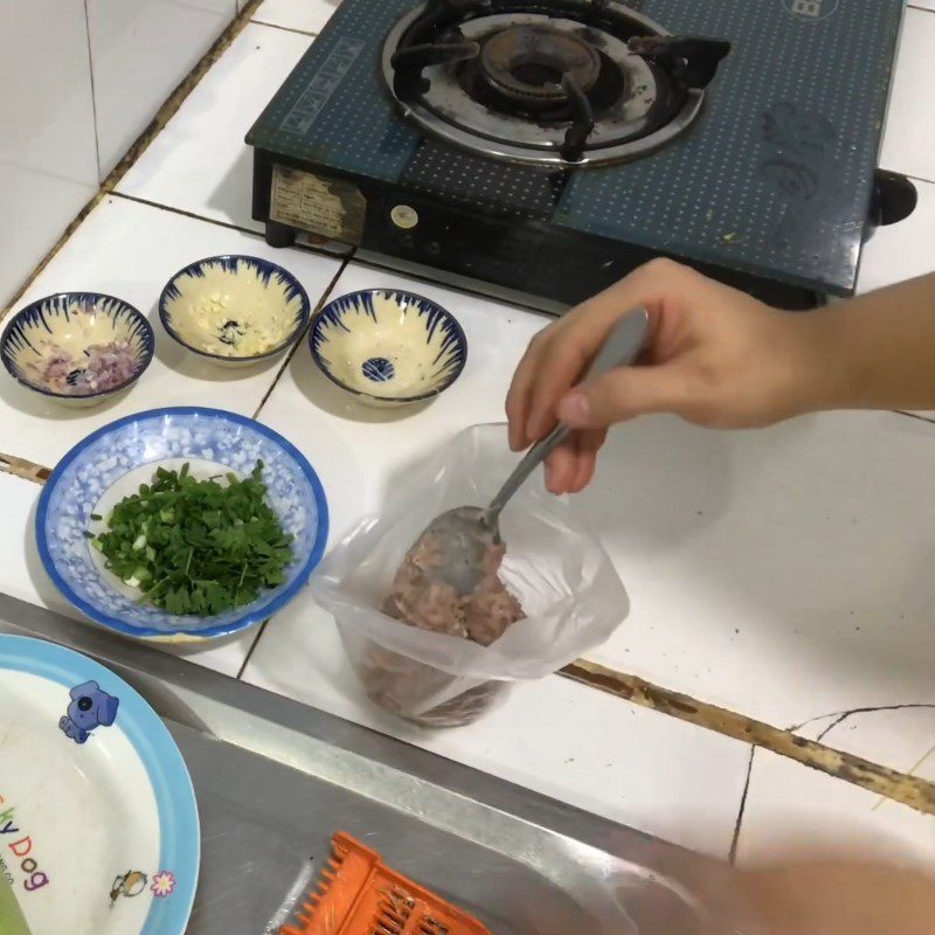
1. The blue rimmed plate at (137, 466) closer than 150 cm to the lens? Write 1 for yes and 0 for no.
1
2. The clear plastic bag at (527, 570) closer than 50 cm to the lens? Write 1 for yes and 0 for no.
0
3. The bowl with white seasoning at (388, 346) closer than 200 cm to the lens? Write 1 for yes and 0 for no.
1
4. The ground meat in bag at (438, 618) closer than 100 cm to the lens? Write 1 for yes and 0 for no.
1
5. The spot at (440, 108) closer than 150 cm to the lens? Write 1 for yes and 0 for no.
1
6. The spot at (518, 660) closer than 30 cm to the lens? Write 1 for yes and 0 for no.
0
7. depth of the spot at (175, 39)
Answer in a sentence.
The camera is separated from the spot at (175, 39) by 106.3 cm.
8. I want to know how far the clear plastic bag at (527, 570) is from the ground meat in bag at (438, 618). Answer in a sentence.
The clear plastic bag at (527, 570) and the ground meat in bag at (438, 618) are 9.4 cm apart.
